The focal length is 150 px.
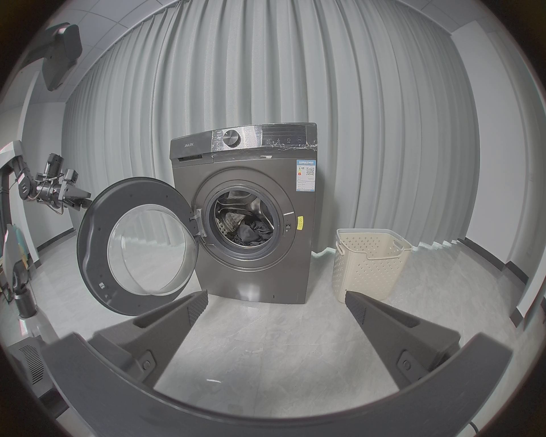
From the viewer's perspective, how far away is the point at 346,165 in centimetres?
97.1

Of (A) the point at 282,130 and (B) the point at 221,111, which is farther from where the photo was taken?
(B) the point at 221,111

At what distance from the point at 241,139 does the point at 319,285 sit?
2.890 feet

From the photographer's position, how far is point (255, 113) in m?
0.90

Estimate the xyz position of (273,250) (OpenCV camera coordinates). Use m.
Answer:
(-0.002, 0.136, 0.614)

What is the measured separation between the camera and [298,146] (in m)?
0.46

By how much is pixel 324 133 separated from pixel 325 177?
0.30 metres

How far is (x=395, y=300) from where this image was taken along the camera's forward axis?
2.101 feet

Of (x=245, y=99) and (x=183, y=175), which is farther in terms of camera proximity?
(x=245, y=99)

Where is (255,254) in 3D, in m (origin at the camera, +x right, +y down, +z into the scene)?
(-0.079, 0.157, 0.635)

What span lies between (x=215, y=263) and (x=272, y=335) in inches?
16.83

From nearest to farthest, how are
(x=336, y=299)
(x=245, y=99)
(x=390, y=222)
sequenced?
(x=336, y=299)
(x=245, y=99)
(x=390, y=222)

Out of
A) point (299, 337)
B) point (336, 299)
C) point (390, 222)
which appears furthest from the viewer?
point (390, 222)

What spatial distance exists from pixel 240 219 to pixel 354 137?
0.96 metres

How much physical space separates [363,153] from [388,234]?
1.951ft

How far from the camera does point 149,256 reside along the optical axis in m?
1.11

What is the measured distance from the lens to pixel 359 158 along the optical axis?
3.047ft

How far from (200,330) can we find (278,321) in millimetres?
384

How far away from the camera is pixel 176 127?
94.6 centimetres

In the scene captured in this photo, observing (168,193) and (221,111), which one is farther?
(221,111)

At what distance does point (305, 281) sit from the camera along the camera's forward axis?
64.6cm

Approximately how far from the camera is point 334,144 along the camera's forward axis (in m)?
0.94

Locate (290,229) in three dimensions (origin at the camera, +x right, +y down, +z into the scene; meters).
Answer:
(0.066, 0.045, 0.573)
